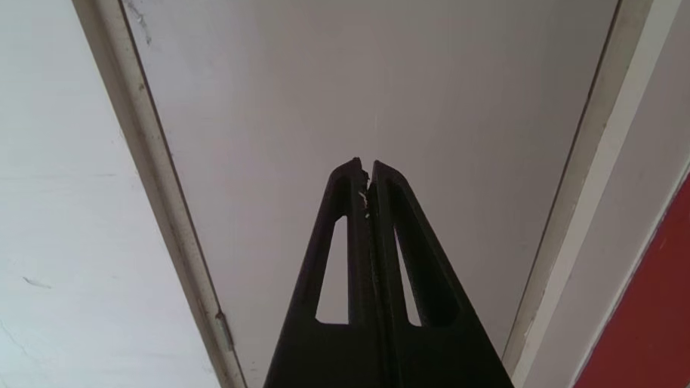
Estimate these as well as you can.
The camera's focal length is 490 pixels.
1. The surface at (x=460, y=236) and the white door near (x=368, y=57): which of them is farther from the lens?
surface at (x=460, y=236)
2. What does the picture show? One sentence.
A dark two-fingered gripper points toward a plain pale door in a frame, with white wall on the left and a red area on the right.
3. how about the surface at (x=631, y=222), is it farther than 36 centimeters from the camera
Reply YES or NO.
YES.
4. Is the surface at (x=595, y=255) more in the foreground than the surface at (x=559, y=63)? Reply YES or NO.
NO.
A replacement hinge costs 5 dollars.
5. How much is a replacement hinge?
5 dollars
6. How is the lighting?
Dim, with the gripper in shadow
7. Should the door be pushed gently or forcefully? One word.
Gently
